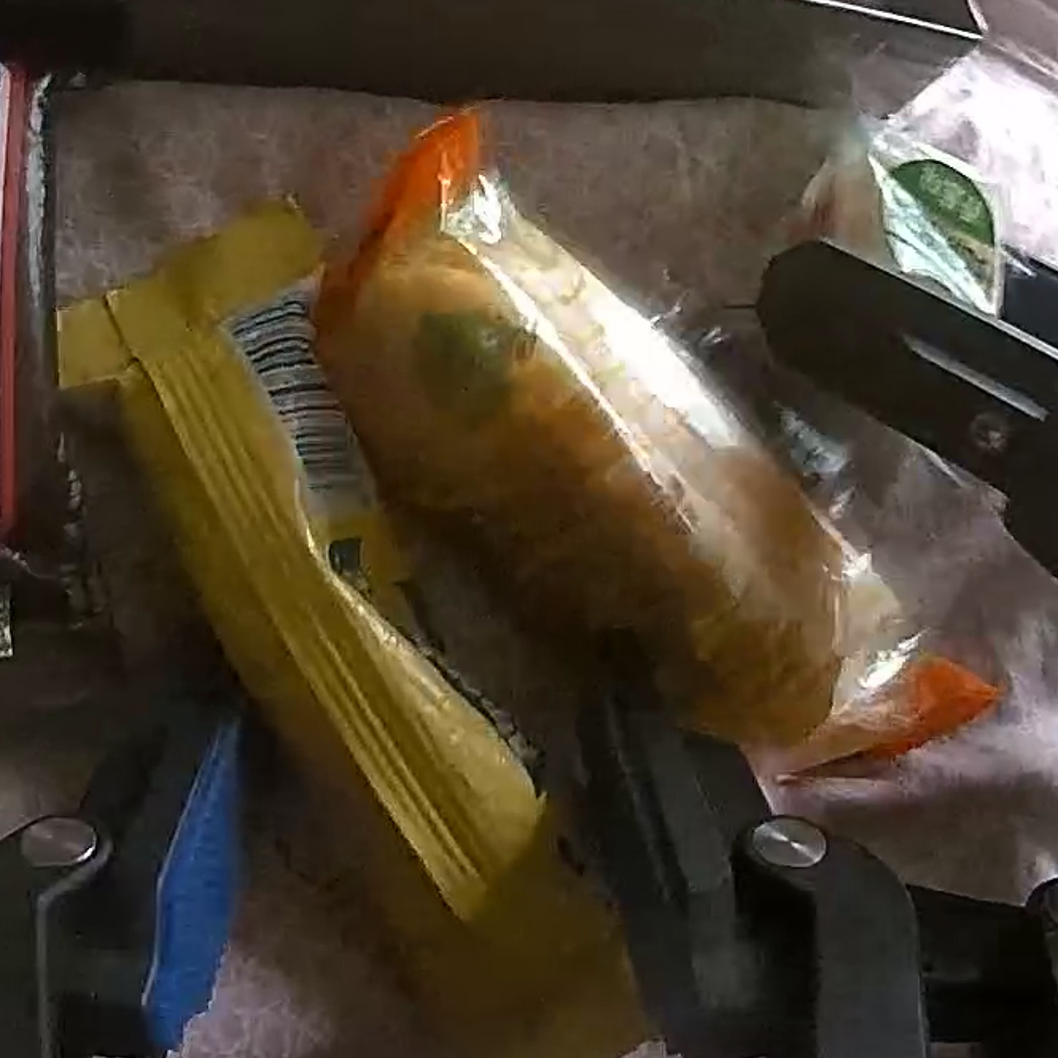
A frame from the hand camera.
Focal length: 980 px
Q1. Stitching this image onto the left end of a panorama, would the long yellow packet @ [334, 587] sit nearer the stitch line than the far edge?
A1. no

Q2. Suppose a detector swapped the horizontal pixel positions of the long yellow packet @ [334, 587] and the orange-ended biscuit packet @ [589, 460], with x growing rightward. Would the x-value it gives the orange-ended biscuit packet @ [589, 460] be too small or too large?
A2. too small

